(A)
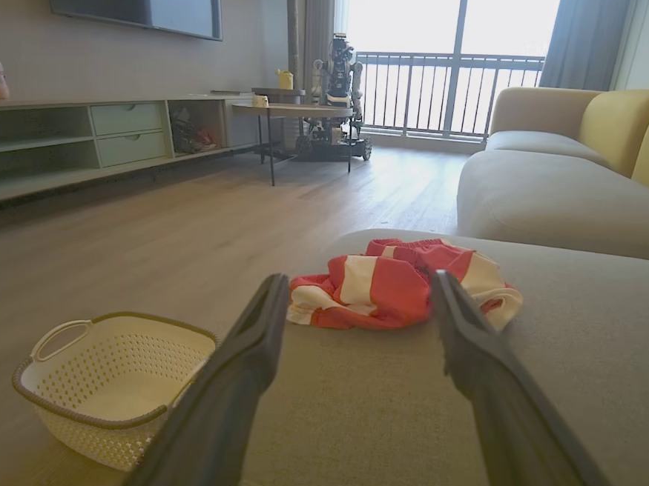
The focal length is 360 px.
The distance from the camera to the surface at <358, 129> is 3.3 m.
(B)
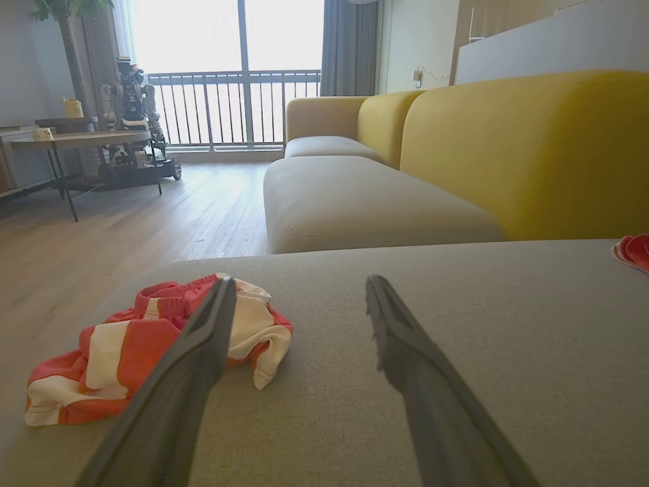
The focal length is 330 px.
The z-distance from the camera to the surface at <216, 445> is 0.2 m.
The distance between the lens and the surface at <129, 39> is 3.5 m.
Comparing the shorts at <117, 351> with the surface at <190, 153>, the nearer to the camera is the shorts at <117, 351>.
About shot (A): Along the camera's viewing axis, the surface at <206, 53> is 2.8 m out.
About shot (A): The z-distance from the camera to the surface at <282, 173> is 2.7 m.
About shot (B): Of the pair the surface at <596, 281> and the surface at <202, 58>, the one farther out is the surface at <202, 58>.
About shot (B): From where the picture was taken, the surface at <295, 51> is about 3.8 m away.
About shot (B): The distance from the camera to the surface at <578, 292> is 0.4 m.
